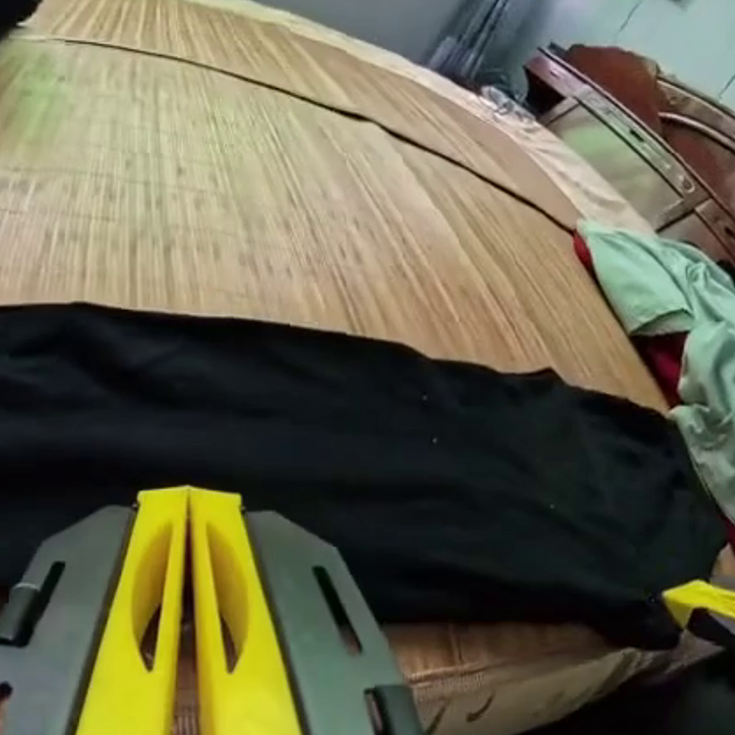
Query: For the point at (x=487, y=382) and the point at (x=9, y=236), whose distance to the camera is larger? Answer in a sentence.
Result: The more distant is the point at (x=487, y=382).
Query: What's the camera depth reading for the point at (x=87, y=327)? Tell me briefly.
Result: Maybe 24.7 cm.
Query: From the camera, how far is the point at (x=313, y=101)? Tell me briefly.
Result: Roughly 79.6 cm from the viewpoint.
Query: Range to the point at (x=435, y=224)? Tell me briefly.
Result: About 66.1 cm.
Query: Find the depth of the point at (x=466, y=155). Answer in a sentence.
Result: Its depth is about 105.1 cm.
Query: depth from camera for the point at (x=342, y=479)
Tell me briefly.
Result: Roughly 27.3 cm.
Query: dist the point at (x=313, y=101) to the point at (x=87, y=327)? Answer in a sentence.
Result: The distance is about 69.4 cm.
